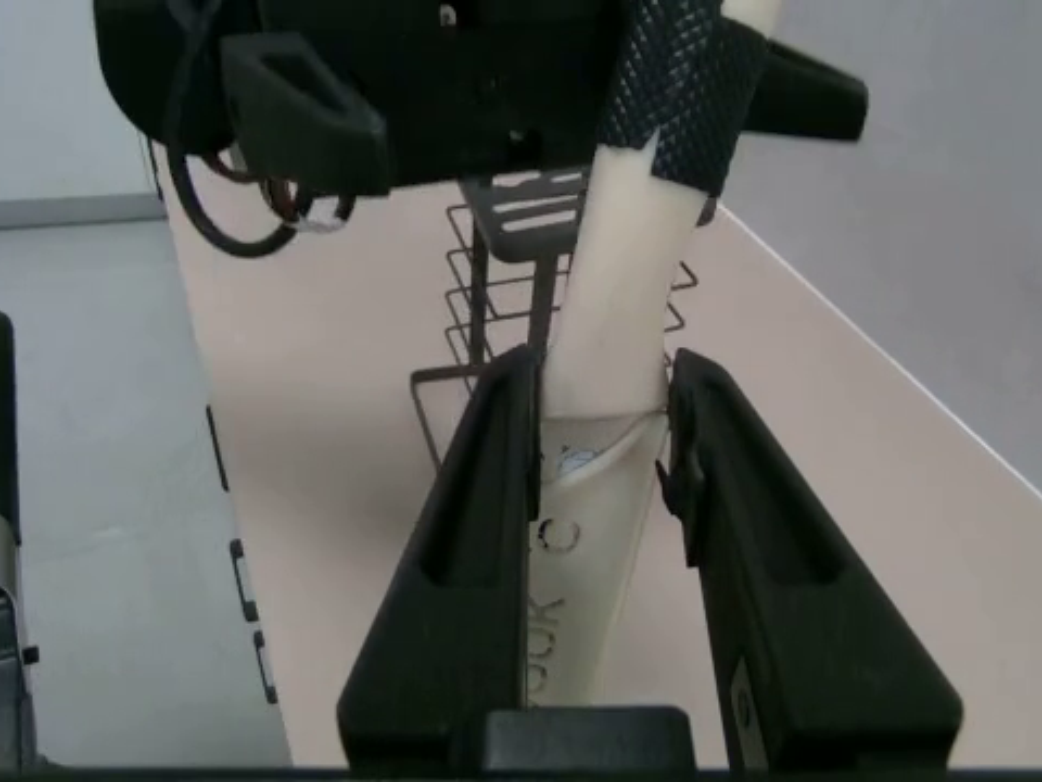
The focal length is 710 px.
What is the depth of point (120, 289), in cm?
165.3
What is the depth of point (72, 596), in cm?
116.7
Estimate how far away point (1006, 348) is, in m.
0.578
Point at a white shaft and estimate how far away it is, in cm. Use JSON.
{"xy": [606, 376], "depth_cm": 11.2}
